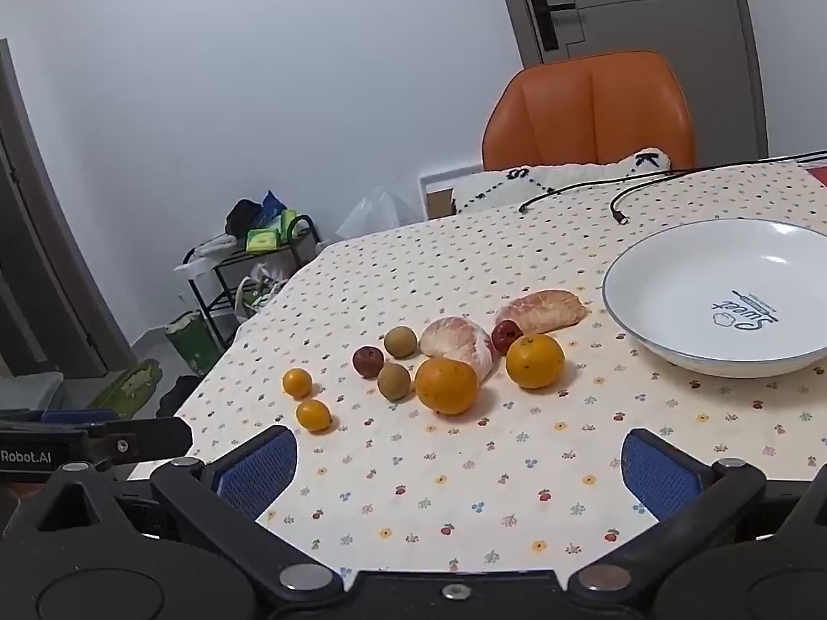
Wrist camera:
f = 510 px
If the dark doorway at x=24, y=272 is struck on the side facing away from the orange at x=447, y=386, which way does it get knocked from the camera's view, right or left?
a) right
b) left
=> a
If someone denied that the orange at x=447, y=386 is nearer the camera than the dark doorway, would they be wrong or right?
a) right
b) wrong
=> b
With a horizontal ruler's zero at the left edge of the photo, which has the smaller reading, the orange at x=447, y=386 or the dark doorway?
a) the dark doorway
b) the orange
=> a
